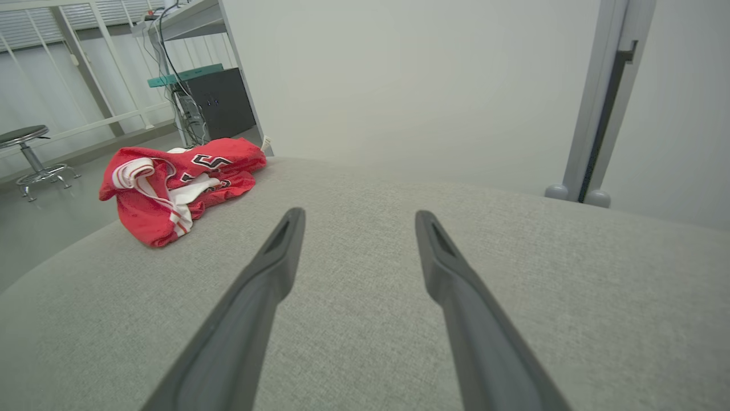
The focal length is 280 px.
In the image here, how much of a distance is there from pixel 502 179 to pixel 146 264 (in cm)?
63.3

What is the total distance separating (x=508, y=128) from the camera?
54.7cm

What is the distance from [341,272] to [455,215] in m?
0.14

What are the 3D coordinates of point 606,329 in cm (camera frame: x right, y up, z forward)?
(15.5, -8.0, 17.0)

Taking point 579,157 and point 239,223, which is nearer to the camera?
point 239,223

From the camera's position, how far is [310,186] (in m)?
0.42

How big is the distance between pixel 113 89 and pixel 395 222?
119.83 inches

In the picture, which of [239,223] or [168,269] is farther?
[239,223]

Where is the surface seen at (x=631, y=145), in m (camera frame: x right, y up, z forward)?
(0.450, 0.097, 0.449)

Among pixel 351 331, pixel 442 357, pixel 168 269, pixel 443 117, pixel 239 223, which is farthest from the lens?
pixel 443 117

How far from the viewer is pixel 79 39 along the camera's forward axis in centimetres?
197.6

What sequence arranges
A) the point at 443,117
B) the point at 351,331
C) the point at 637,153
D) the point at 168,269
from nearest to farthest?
the point at 351,331 → the point at 168,269 → the point at 637,153 → the point at 443,117

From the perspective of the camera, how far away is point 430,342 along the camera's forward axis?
0.590ft

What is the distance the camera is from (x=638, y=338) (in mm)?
162

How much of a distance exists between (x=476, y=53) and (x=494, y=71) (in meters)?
0.05

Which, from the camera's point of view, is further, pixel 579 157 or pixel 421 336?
pixel 579 157

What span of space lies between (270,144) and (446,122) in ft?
2.31

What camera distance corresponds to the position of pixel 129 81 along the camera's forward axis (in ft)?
7.49

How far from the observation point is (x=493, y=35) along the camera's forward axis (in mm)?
488

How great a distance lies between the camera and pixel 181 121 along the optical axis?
6.289 ft

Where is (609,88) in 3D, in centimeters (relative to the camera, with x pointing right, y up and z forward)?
(40.5, 18.8, 43.9)

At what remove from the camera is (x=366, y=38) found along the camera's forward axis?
0.63 metres

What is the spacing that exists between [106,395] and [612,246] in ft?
1.36
